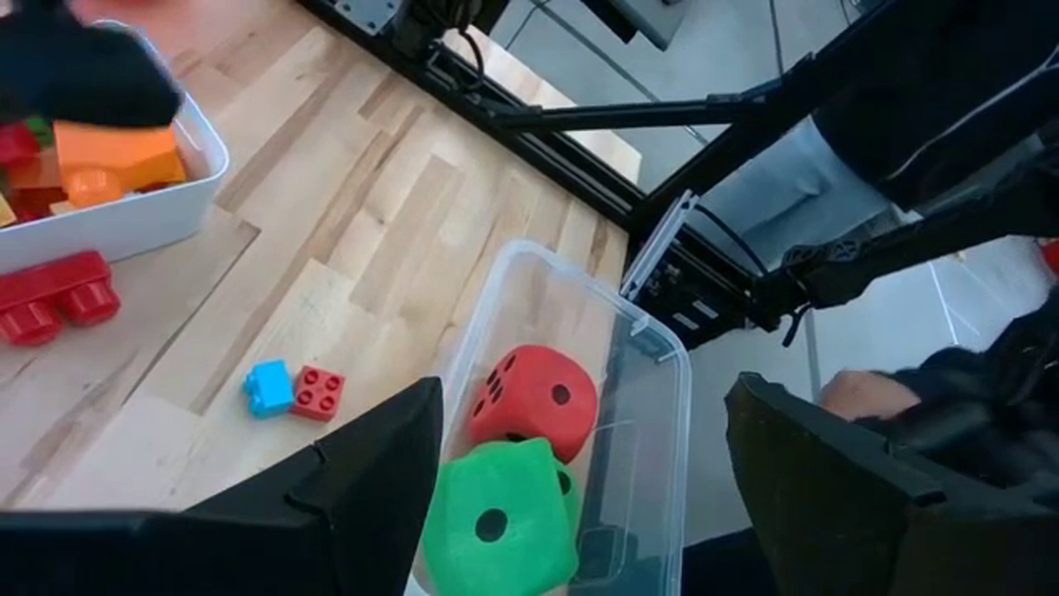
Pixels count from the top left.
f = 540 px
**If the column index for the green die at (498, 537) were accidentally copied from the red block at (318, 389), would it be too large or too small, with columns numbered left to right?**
too small

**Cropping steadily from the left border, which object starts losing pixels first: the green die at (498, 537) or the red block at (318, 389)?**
the red block

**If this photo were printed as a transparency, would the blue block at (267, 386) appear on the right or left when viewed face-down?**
right

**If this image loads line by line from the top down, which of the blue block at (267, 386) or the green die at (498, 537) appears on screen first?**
the blue block

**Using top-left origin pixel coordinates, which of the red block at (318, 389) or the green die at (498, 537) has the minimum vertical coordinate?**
the red block

